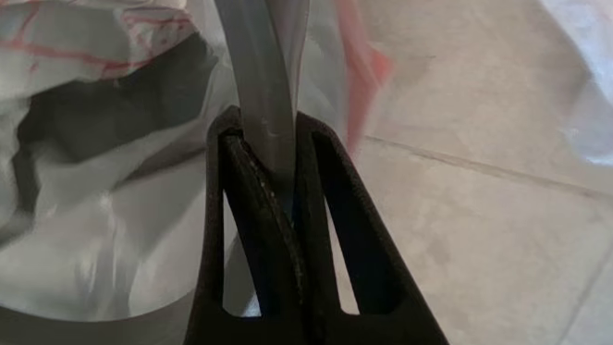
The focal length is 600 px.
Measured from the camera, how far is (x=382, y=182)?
1.570ft

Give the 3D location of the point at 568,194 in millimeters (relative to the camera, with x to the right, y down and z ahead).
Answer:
(192, 16, 461)

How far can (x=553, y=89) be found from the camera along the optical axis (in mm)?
425

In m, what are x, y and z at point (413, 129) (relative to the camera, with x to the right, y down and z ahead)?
(0.079, -0.033, 0.455)

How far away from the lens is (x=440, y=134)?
17.84 inches

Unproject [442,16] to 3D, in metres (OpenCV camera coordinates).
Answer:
(0.092, -0.107, 0.412)

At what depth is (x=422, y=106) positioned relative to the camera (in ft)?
1.46

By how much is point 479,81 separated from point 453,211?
0.351 feet

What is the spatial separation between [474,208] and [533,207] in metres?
0.04

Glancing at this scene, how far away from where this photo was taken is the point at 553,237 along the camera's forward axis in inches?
18.86

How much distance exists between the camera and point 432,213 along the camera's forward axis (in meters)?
0.48

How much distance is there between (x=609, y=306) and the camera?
1.643ft

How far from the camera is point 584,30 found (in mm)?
322

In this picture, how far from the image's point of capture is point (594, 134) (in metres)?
0.36

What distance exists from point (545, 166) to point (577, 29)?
0.15 meters
